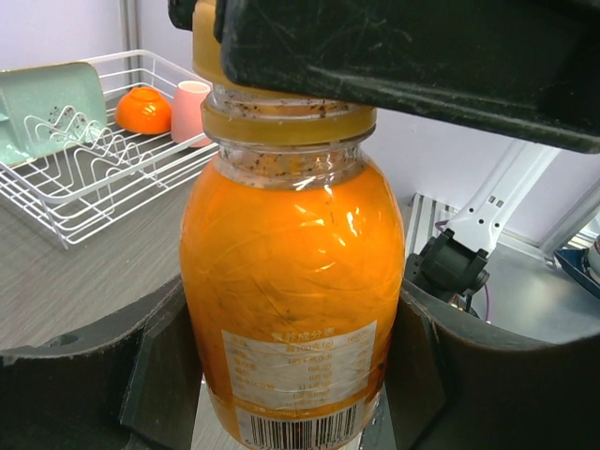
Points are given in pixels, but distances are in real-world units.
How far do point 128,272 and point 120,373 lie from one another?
0.477 metres

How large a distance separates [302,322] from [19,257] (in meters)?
0.539

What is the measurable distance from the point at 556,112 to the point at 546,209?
800 mm

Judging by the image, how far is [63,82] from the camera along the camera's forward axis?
0.586 m

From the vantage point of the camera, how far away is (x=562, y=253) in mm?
740

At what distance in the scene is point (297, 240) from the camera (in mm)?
78

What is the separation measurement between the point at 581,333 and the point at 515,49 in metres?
0.740

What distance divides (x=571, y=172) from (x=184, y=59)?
2.724 ft

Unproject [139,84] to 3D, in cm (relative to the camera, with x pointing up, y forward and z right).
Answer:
(33.9, 87.2, -38.6)

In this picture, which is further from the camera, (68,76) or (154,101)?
(154,101)

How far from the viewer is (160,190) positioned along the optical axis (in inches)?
24.88

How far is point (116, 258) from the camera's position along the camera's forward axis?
513mm

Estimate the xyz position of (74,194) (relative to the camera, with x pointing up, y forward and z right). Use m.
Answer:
(0.039, 0.443, -0.275)

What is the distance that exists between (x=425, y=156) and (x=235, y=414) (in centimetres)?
74.0

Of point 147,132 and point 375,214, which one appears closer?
point 375,214

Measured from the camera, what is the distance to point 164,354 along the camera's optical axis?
8.8cm

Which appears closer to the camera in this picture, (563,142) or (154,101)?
(563,142)

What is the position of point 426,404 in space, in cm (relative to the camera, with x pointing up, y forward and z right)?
(-4.0, 8.3, 2.8)

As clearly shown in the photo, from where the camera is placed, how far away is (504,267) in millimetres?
707

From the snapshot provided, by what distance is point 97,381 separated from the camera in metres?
0.063

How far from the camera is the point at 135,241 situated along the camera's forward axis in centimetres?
54.1

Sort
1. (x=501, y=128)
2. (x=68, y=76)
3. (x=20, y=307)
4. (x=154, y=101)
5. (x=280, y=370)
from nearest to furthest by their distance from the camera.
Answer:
(x=501, y=128) → (x=280, y=370) → (x=20, y=307) → (x=68, y=76) → (x=154, y=101)

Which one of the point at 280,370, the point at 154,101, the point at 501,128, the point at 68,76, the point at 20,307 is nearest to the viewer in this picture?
the point at 501,128
